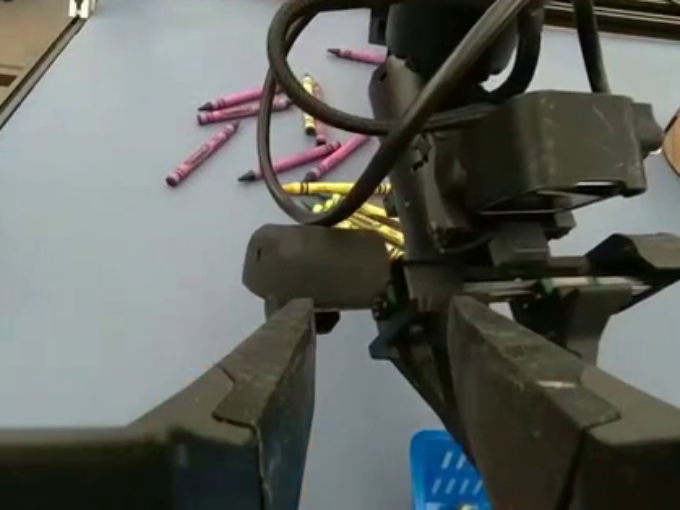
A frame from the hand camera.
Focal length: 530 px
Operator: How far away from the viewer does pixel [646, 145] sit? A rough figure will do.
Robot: 18 cm
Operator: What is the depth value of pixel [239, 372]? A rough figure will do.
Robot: 7 cm
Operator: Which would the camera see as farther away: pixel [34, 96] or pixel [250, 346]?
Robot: pixel [34, 96]
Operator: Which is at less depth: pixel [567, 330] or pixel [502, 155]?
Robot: pixel [502, 155]
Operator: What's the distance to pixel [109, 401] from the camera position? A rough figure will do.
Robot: 29 cm
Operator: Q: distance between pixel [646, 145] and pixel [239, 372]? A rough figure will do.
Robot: 16 cm
